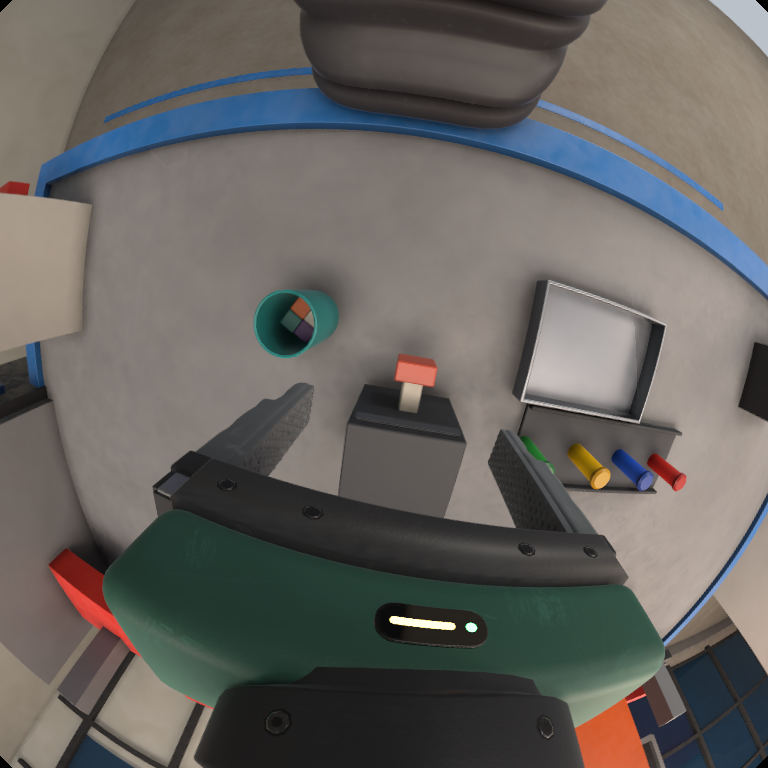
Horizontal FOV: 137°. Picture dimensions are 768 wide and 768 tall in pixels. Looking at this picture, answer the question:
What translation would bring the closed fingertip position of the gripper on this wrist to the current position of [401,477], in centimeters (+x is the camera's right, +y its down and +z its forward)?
(0.5, 6.3, 11.0)

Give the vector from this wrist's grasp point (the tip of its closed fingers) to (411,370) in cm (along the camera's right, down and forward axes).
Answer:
(1.5, -3.8, 12.7)

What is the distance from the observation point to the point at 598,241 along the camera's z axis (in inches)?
13.09

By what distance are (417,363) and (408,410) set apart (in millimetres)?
53

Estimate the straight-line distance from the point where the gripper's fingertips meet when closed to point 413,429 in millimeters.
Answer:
109

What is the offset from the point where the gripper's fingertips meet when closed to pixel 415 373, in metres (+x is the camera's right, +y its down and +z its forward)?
(0.019, -0.035, 0.128)

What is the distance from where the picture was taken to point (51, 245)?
0.951ft

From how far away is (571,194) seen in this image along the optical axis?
31.9 centimetres

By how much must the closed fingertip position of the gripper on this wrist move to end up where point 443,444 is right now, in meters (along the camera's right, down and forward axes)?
(0.041, 0.029, 0.098)

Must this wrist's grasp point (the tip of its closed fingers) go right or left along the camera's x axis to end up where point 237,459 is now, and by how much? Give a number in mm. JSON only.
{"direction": "left", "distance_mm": 58}

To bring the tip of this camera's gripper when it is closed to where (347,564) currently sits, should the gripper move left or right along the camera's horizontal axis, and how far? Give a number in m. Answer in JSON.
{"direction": "left", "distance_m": 0.019}

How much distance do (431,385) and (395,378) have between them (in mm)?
36

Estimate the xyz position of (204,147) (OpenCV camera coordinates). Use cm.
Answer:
(-26.0, -34.3, 32.7)

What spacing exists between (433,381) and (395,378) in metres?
0.037

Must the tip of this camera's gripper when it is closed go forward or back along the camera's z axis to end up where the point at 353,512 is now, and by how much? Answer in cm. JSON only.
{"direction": "back", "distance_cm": 11.6}

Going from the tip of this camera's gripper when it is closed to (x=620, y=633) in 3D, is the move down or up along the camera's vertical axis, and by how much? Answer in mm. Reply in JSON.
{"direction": "down", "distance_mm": 24}

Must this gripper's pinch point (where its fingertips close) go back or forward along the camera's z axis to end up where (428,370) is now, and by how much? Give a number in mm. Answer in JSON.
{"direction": "forward", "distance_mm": 126}

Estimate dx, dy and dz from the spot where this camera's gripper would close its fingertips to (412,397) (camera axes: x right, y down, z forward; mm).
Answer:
(17, -11, 145)

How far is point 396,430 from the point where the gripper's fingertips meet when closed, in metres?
0.101

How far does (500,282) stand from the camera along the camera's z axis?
361mm
